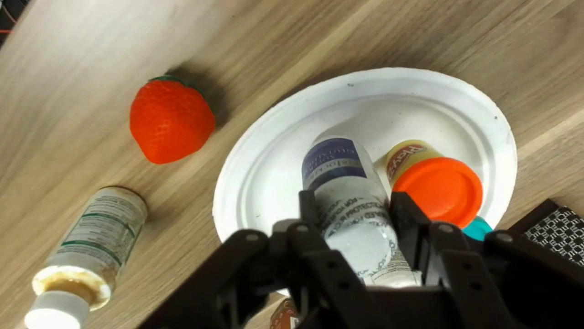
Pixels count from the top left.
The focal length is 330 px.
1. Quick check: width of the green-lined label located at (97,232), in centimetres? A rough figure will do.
~4 cm
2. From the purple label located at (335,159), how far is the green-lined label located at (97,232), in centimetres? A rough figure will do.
~15 cm
